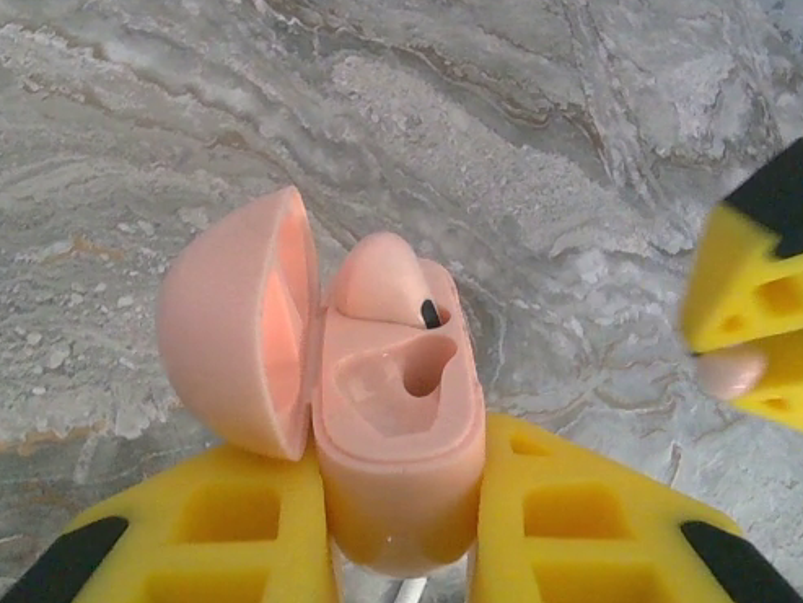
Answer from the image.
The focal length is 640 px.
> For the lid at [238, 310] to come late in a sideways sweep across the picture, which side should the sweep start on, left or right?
right
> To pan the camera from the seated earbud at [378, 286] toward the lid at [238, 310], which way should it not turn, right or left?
right
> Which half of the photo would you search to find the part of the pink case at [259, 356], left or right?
left
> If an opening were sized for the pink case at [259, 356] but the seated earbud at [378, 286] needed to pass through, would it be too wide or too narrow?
too wide
